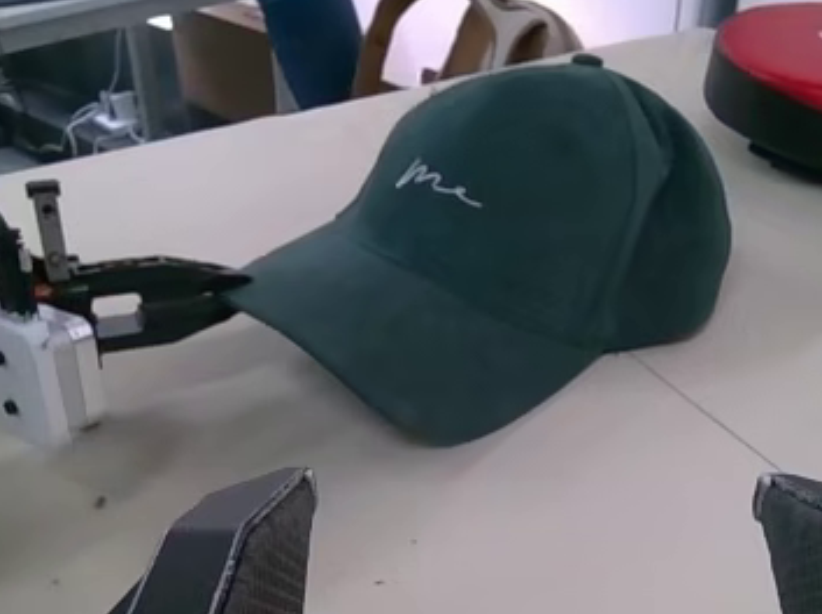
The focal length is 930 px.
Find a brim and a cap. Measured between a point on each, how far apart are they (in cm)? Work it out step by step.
Brim: at (429, 361), depth ≈ 43.0 cm
Cap: at (534, 229), depth ≈ 44.7 cm
Difference in the image plane ≈ 8.3 cm
Depth difference = 44.7 - 43.0 = 1.7 cm
Straight-line distance = √(difference in the image plane² + depth difference²) = √(8.3² + 1.7²) = 8.5 cm
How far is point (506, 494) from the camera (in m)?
0.40
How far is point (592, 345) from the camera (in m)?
0.47
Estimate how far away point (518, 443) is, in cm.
42.9
